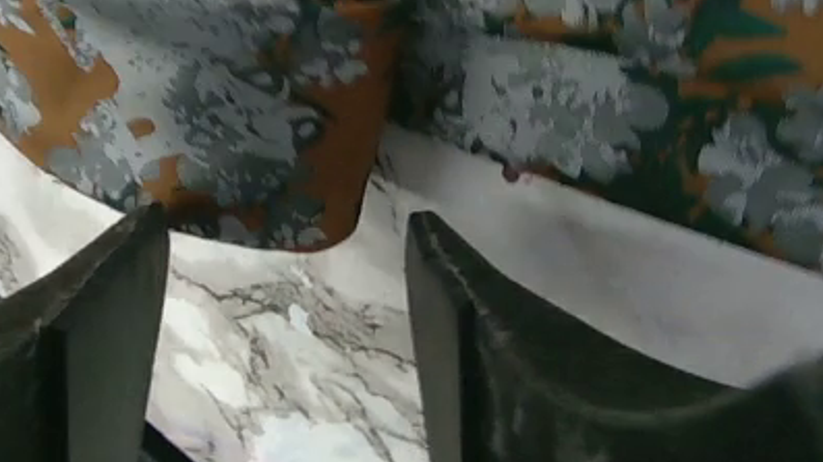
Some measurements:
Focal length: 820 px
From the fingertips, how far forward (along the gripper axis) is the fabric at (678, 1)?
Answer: About 1.3 cm
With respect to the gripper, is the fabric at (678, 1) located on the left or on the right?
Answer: Right
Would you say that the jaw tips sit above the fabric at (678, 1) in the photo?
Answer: No
